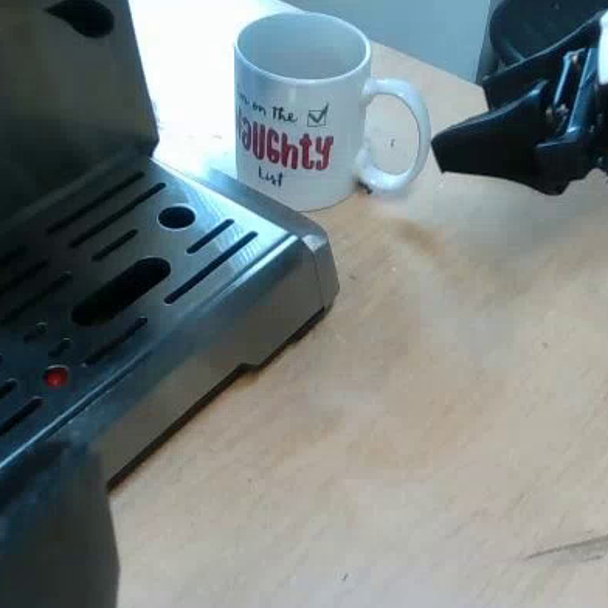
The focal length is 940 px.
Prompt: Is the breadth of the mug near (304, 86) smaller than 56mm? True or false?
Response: false

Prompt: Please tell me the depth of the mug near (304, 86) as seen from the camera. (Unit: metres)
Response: 0.524m

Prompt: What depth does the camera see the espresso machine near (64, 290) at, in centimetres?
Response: 44.0cm

